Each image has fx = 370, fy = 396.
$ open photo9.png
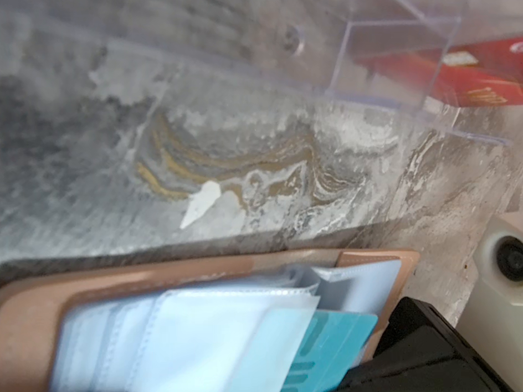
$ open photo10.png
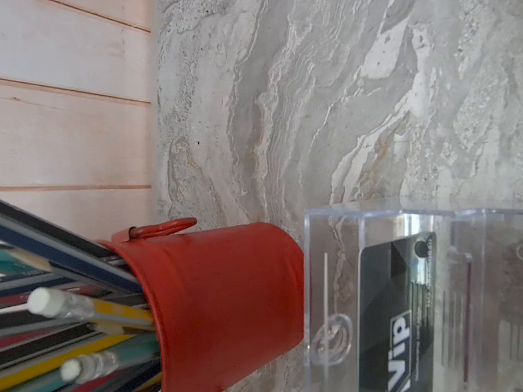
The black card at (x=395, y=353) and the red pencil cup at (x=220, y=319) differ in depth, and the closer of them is the black card.
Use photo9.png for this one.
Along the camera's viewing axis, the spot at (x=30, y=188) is 7.2 cm out.
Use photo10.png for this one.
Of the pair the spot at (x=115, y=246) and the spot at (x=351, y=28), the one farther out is the spot at (x=351, y=28).
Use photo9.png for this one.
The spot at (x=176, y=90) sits 8.1 cm from the camera.
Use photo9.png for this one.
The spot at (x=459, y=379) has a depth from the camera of 15.5 cm.
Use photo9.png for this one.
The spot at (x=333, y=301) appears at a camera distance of 14.2 cm.
